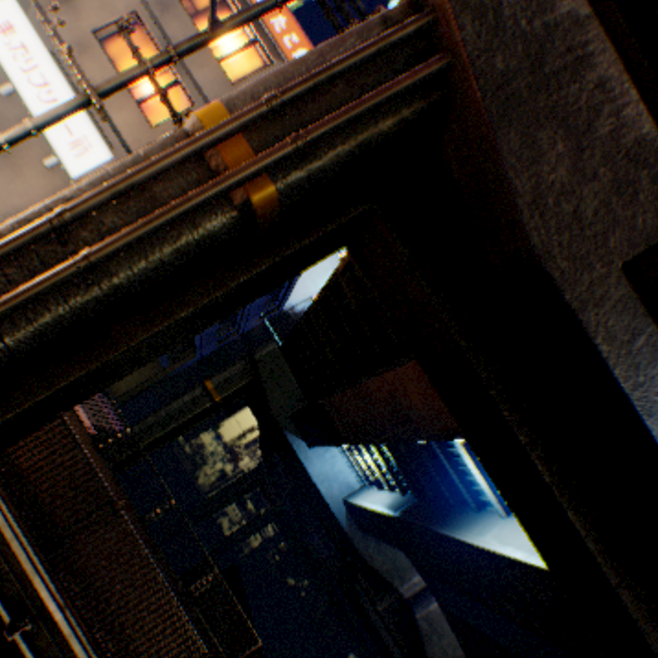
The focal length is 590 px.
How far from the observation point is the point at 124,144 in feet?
61.4

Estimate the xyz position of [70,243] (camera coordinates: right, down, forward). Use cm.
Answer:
(-291, -94, 644)

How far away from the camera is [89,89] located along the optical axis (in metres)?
8.35

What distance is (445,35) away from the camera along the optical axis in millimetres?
7417

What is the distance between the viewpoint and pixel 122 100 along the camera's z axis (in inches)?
747

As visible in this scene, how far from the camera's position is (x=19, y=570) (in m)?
7.58

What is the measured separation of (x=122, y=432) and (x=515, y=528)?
1142 cm

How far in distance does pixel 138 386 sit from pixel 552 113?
3036 centimetres

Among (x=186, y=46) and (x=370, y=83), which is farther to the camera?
(x=186, y=46)

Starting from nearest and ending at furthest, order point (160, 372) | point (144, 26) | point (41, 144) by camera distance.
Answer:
1. point (41, 144)
2. point (144, 26)
3. point (160, 372)

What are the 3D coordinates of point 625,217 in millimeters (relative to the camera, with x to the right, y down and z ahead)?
(3236, -1173, 7159)

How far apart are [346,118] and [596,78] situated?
2.87m

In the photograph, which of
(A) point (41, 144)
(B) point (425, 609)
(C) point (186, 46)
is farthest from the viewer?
(B) point (425, 609)

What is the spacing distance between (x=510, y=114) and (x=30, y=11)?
1817 cm

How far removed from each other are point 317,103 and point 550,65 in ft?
8.65

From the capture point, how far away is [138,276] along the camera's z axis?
21.5 ft

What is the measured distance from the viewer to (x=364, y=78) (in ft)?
24.5

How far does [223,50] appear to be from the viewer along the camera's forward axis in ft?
67.9

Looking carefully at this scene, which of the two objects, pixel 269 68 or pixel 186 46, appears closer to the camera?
pixel 186 46

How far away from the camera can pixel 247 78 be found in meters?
20.1

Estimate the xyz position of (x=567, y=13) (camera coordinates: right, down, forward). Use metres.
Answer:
(2.63, -3.51, 7.54)

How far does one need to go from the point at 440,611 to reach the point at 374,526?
7.87 meters
